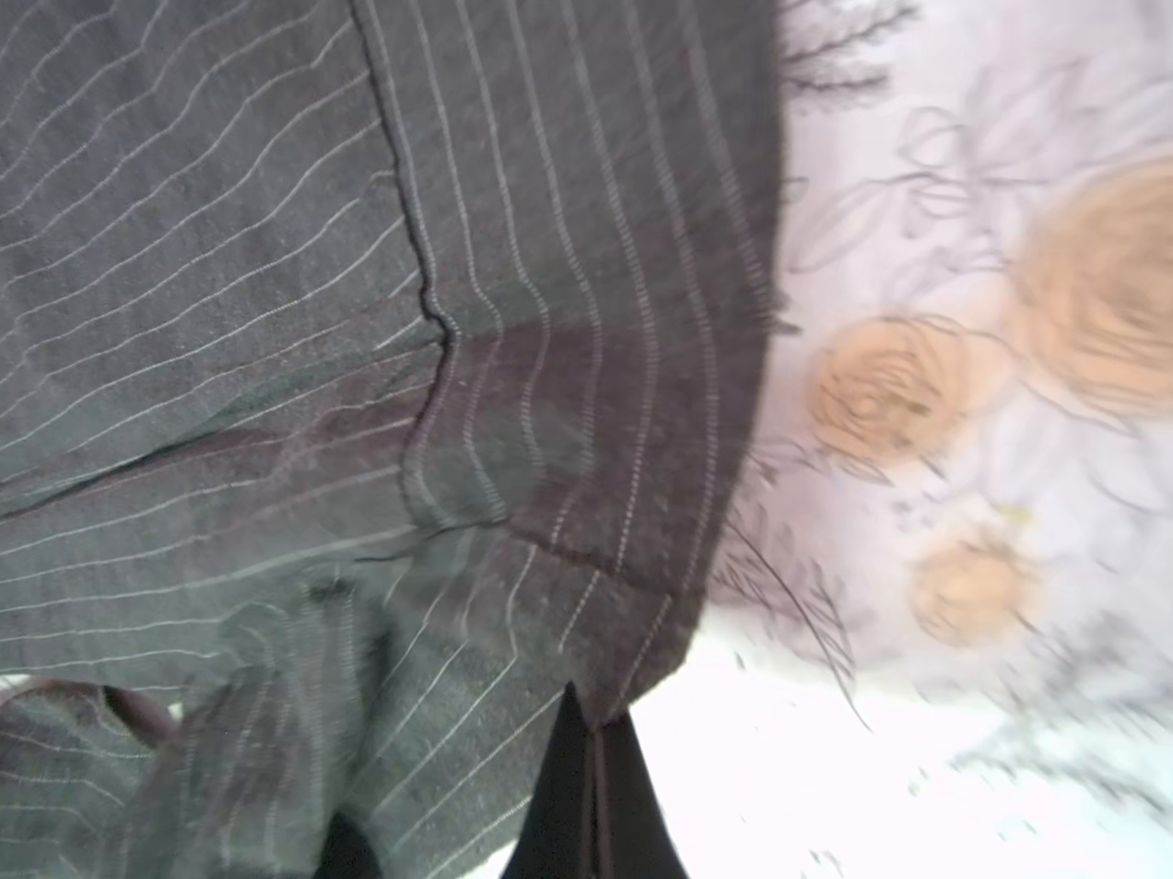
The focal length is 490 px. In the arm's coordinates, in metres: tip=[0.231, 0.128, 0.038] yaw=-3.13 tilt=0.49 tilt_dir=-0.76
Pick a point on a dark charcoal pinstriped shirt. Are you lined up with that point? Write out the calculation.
Dark charcoal pinstriped shirt: at (336, 269)
Spot straight below the gripper: (628, 637)
Error right in the image ≈ -0.075 m
Error up in the image ≈ 0.083 m
Image right, in the arm's axes = (cos(yaw), sin(yaw)) = (cos(-3.13), sin(-3.13)) = (-1.000, -0.012)
Image up, in the arm's axes = (-sin(yaw), cos(yaw)) = (0.012, -1.000)
Move = error right × image right + error up × image up = -0.075 × (-1.000, -0.012) + 0.083 × (0.012, -1.000) = (0.076, -0.082) m
New position = tip + move = (0.231, 0.128) + (0.076, -0.082) = (0.307, 0.046) m
Length of the move = √(0.076² + (-0.082)²) = 0.112 m
Lined up (within 0.02 m)? 0.112 ≥ 0.02, so no
